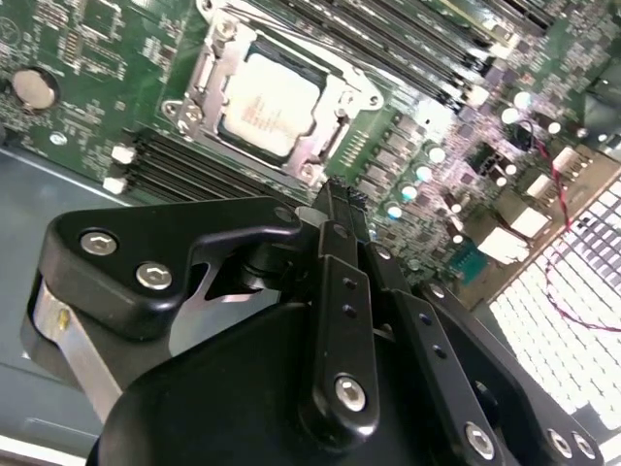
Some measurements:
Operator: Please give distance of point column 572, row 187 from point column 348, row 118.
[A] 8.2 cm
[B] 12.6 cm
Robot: B
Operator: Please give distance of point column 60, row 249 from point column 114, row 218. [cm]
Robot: 1.4 cm
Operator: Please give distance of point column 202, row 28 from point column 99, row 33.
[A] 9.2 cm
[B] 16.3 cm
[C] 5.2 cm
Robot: C
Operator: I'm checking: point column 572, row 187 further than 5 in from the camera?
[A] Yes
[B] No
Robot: A
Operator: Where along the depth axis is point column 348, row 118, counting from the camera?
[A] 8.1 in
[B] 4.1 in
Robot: A
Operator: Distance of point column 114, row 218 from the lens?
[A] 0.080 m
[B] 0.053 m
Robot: A
